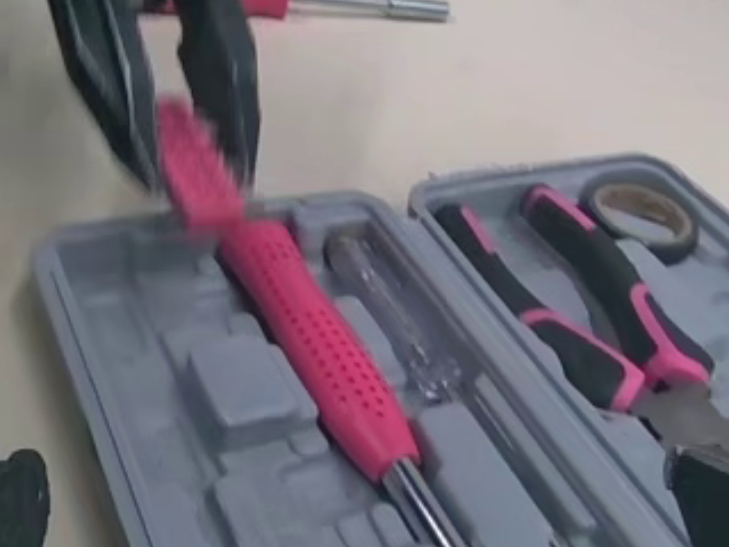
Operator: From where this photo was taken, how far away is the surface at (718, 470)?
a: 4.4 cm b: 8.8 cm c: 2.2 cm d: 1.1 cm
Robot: b
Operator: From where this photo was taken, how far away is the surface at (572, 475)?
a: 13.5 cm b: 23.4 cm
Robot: b
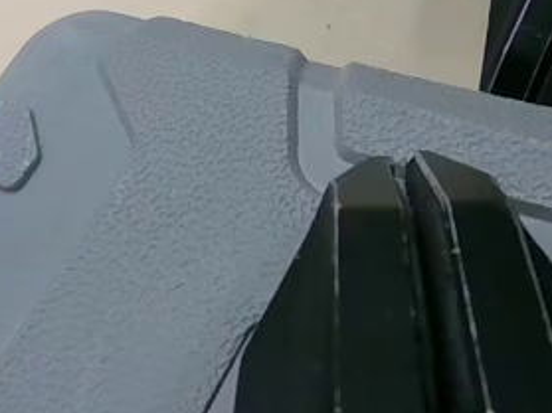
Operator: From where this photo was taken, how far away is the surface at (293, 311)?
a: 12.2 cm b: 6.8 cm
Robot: b
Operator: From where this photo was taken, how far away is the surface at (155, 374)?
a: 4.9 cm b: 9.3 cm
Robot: b
